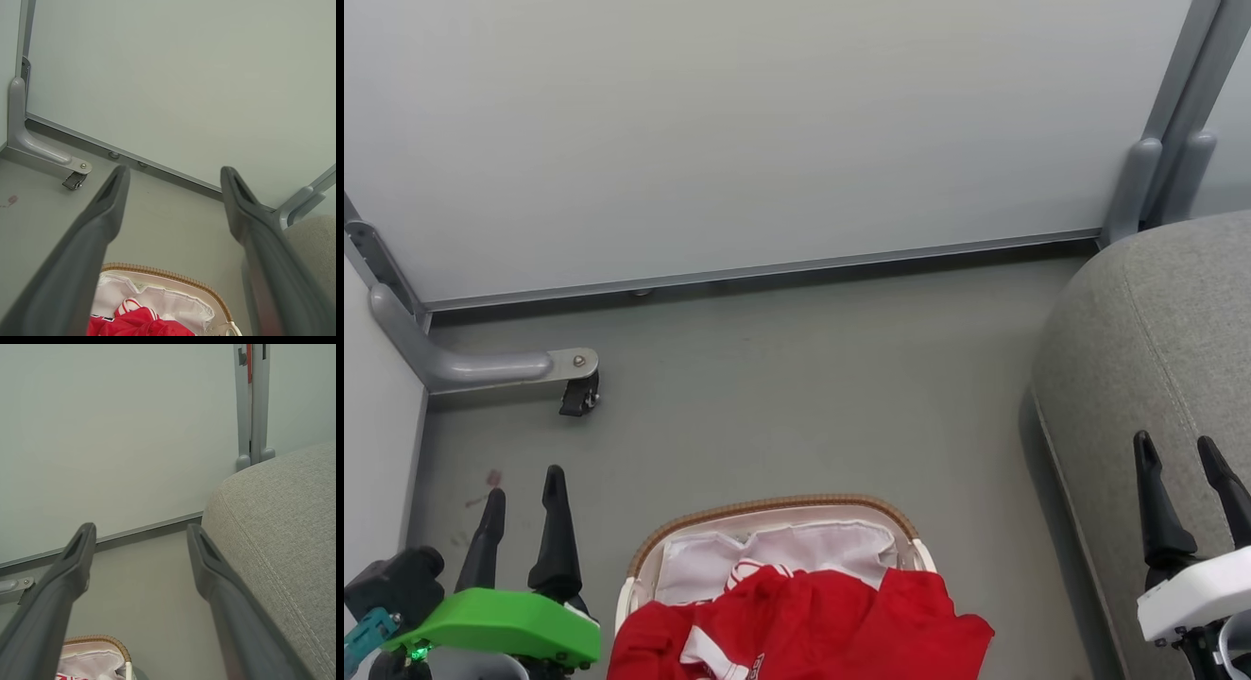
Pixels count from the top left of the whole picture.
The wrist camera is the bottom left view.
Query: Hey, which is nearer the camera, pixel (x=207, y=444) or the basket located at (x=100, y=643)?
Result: The basket located at (x=100, y=643).
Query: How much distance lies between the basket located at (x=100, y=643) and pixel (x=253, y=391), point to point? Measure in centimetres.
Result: 68.6 cm.
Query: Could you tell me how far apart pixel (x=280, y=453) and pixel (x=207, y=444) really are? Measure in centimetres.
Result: 22.2 cm.
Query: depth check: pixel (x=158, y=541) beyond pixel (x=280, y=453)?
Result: Yep.
